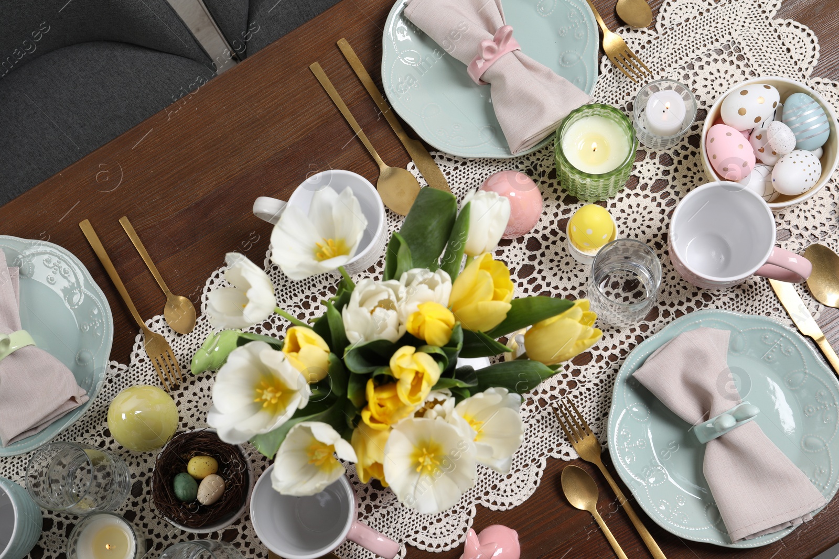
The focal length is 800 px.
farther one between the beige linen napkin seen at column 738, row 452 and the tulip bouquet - The beige linen napkin
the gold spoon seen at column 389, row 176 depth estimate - 901 mm
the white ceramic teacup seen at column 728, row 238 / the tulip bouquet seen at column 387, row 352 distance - 441 mm
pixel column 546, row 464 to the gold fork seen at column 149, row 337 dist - 456 mm
